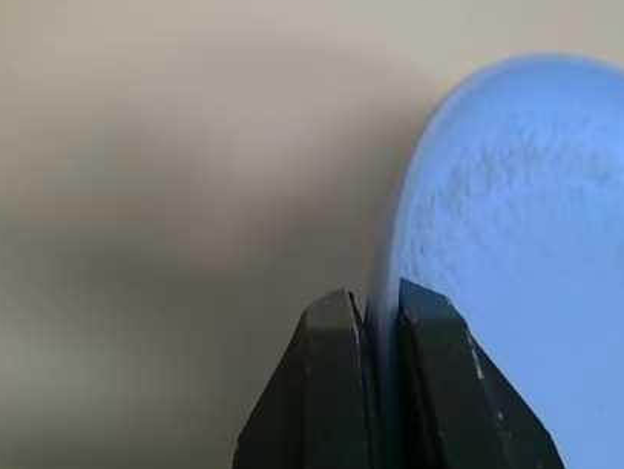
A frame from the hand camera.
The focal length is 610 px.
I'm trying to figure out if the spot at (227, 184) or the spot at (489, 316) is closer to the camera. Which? the spot at (489, 316)
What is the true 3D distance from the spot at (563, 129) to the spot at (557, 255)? approximately 3.7cm
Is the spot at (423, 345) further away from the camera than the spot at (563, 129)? no
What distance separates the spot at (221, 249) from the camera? approximately 14.7cm
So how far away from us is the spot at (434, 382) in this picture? approximately 6.9cm
